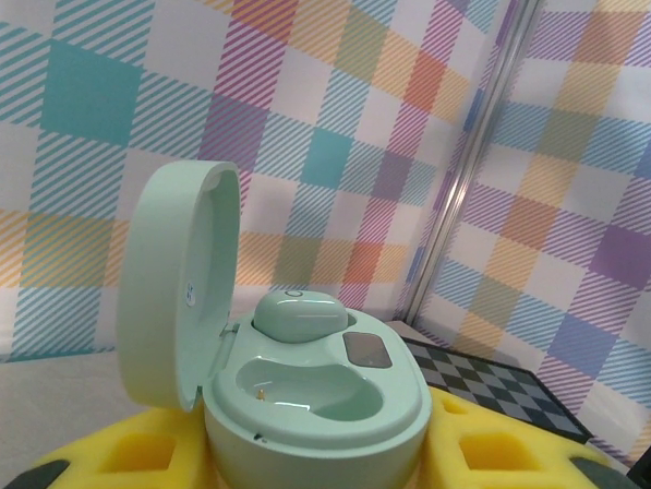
What is the distance between the camera and the green charging case near <320, 426>? A rough figure will do. Somewhere near 59 mm.
closer to camera: the spot at pixel <95, 359> or the lid near <178, 284>? the lid near <178, 284>
the depth at the spot at pixel <582, 90>? A rough figure will do. 809 mm or so.
distance camera the spot at pixel <364, 274>
A rough figure will do. It's 876 mm away.
Could you estimate how far the spot at pixel <624, 467> is from the camera? A rough figure will do. Approximately 655 mm.
